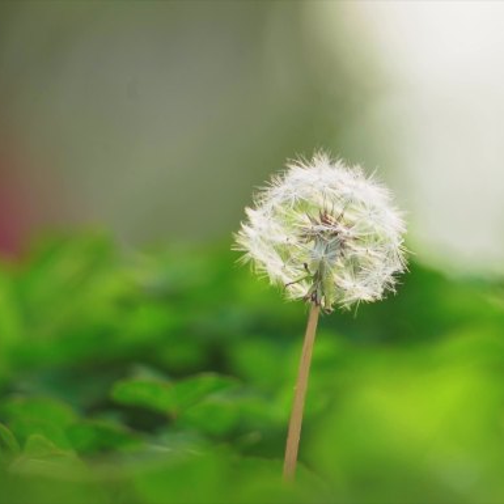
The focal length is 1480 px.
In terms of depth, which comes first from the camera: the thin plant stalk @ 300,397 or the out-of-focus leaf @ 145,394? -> Should be the thin plant stalk.
